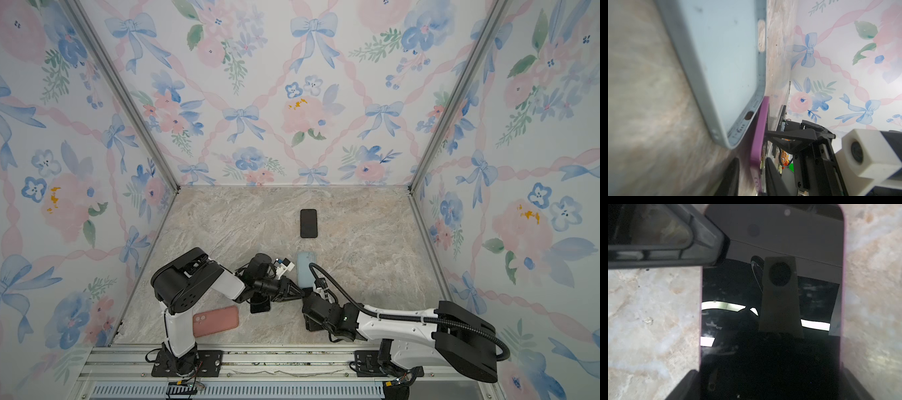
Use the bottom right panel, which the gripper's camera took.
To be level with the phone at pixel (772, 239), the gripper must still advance 1.3 in.
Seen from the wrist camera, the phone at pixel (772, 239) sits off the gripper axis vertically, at 2.4 in up.
